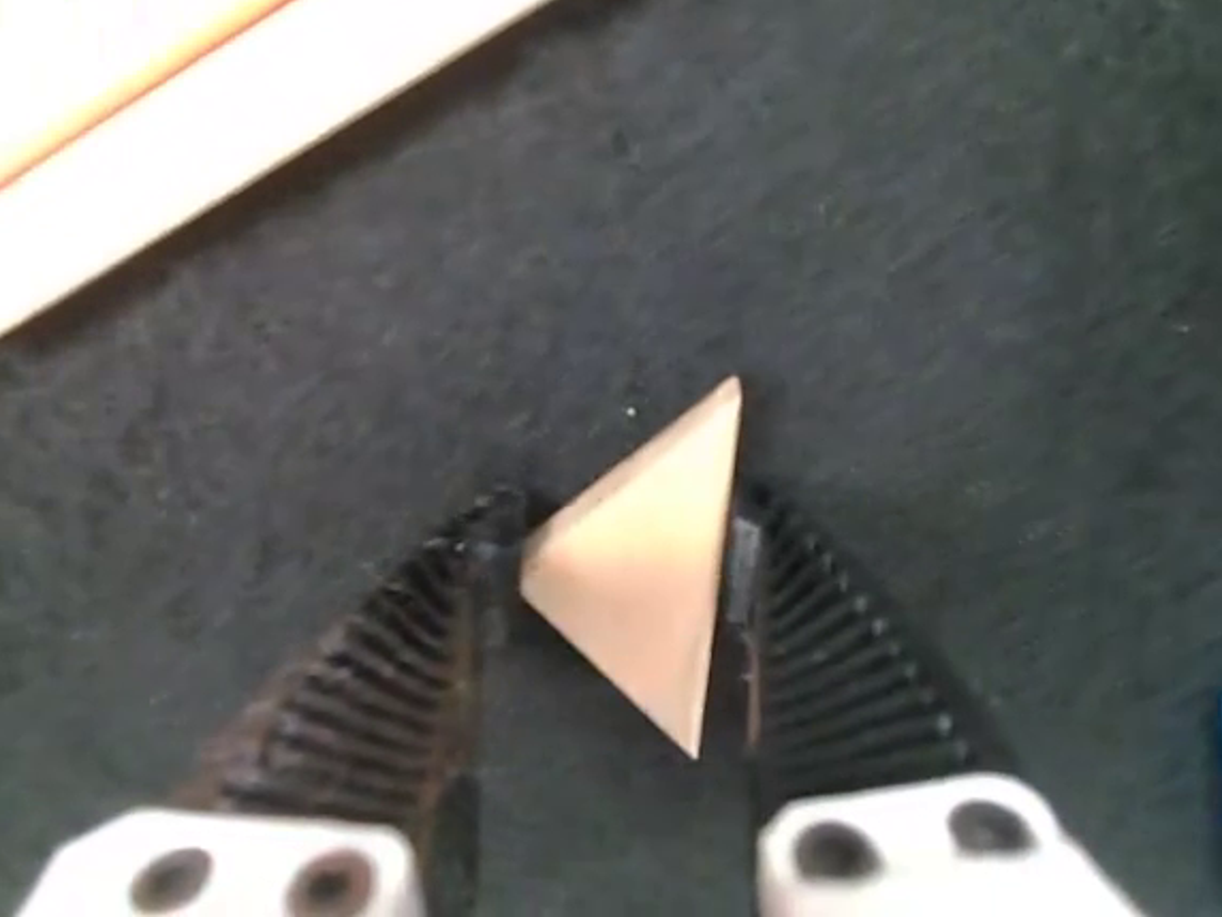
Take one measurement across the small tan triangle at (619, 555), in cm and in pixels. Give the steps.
Actual size ≈ 2.4 cm
Opposite edges: (526, 543), (720, 568)
Apparent size = √((720 − 526)² + (568 − 543)²) = 196 px
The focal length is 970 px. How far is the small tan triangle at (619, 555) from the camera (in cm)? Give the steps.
Depth = focal length × actual size / apparent size = 970 × 2.4 / 196 = 11.9 cm
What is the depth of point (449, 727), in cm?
9.0
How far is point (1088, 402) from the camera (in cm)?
12.3
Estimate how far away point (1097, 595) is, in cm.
13.4
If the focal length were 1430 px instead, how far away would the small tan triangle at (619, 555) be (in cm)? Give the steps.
Depth = focal length × actual size / apparent size = 1430 × 2.4 / 196 = 17.5 cm
